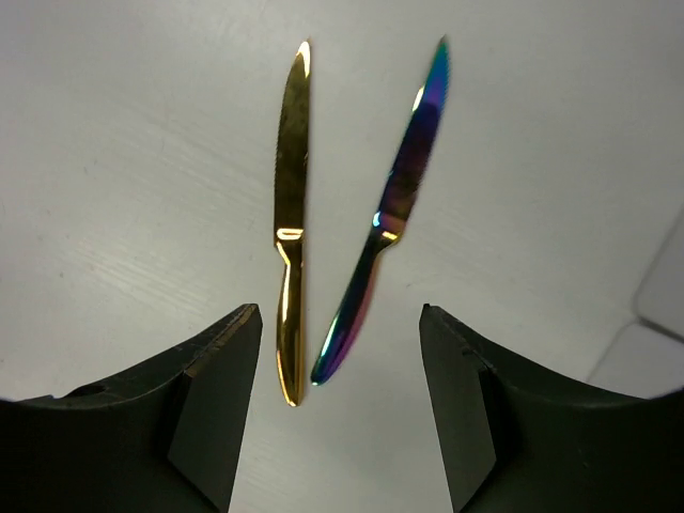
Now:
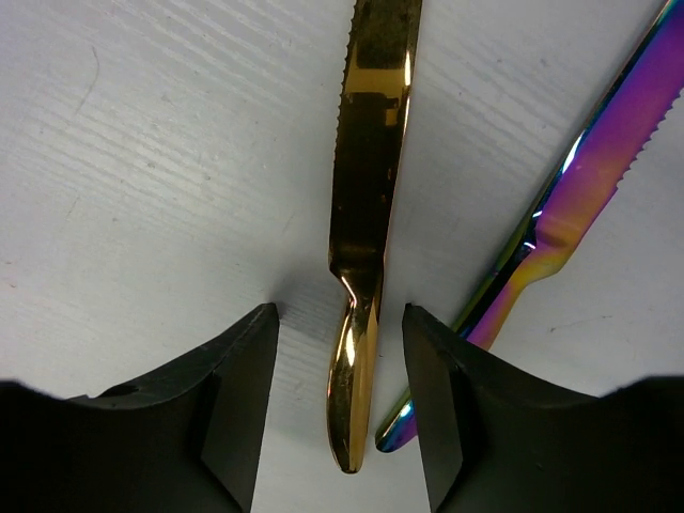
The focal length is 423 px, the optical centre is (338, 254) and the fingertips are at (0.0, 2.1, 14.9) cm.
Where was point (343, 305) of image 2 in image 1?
[282, 272]
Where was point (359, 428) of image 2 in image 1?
[301, 368]
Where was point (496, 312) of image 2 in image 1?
[369, 276]
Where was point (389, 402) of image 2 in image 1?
[317, 346]
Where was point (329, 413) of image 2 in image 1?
[280, 357]
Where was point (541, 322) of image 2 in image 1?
[398, 280]
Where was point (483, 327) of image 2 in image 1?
[364, 288]
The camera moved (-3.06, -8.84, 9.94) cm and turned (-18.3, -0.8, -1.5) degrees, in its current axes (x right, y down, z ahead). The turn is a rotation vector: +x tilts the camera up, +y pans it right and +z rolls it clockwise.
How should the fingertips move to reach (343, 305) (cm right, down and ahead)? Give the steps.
In image 1: (282, 272)
Lens distortion: small
Without the rotation = (282, 272) rotated by (18.3, 0.8, 1.5) degrees = (287, 132)
Parallax in y = 132 - 305 = -173 px
Pixels from centre = 132 - 254 = -122 px
Depth = (focal length · move down - pixels from centre · move ahead) / parallax = (423 · (-8.84) - (-122) · 9.94) / (-173) = (-3739.32 - (-1212.68)) / (-173) = -2526.64 / (-173) = 14.6 cm
Right of the camera = (x - centre x) · depth / focal length = (343 - 338) · 14.6 / 423 = 0.2 cm
Down from the camera = (y - centre y) · depth / focal length = (305 - 254) · 14.6 / 423 = 1.8 cm
From the fingertips = (right, down, depth) - fingertips = (0.2, 1.8, 14.6) - (0.0, 2.1, 14.9) = (0.2, -0.3, -0.3) cm
Between the fingers? yes
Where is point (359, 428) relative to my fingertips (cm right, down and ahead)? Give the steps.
In image 1: (301, 368)
Lens distortion: small
Without the rotation = (301, 368) rotated by (18.3, 0.8, 1.5) degrees = (307, 229)
Parallax in y = 229 - 428 = -199 px
Pixels from centre = 229 - 254 = -25 px
Depth = (focal length · move down - pixels from centre · move ahead) / parallax = (423 · (-8.84) - (-25) · 9.94) / (-199) = (-3739.32 - (-248.5)) / (-199) = -3490.82 / (-199) = 17.5 cm
Right of the camera = (x - centre x) · depth / focal length = (359 - 338) · 17.5 / 423 = 0.9 cm
Down from the camera = (y - centre y) · depth / focal length = (428 - 254) · 17.5 / 423 = 7.2 cm
From the fingertips = (right, down, depth) - fingertips = (0.9, 7.2, 17.5) - (0.0, 2.1, 14.9) = (0.9, 5.1, 2.6) cm
Between the fingers? no
